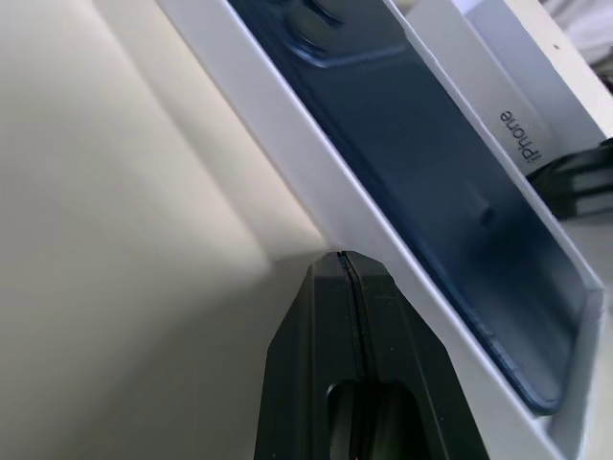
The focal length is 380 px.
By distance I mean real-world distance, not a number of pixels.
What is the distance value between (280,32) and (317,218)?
52 millimetres

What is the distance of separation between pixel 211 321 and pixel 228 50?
0.071m

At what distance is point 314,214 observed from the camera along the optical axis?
4.02 inches

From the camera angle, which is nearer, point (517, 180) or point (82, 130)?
point (82, 130)

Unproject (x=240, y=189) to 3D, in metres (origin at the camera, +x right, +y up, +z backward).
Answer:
(-0.018, 0.011, -0.100)

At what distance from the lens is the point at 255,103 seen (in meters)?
0.101

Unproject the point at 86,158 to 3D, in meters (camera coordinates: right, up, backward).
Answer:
(-0.050, 0.017, -0.084)

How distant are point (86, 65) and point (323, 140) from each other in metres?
0.063

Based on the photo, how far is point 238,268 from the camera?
91 millimetres

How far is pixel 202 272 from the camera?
0.281 ft

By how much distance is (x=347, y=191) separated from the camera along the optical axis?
9.4 cm

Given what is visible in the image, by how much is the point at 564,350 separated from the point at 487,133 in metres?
0.085

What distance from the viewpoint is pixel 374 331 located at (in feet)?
0.208

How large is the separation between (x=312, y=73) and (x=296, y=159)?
0.079 ft

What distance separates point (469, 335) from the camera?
8.7 cm

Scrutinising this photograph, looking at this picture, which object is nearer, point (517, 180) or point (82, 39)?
point (82, 39)

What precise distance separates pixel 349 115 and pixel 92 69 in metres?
0.067

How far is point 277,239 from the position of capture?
3.87 inches

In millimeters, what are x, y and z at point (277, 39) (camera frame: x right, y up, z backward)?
(-8, 52, -100)

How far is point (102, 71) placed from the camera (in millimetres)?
95
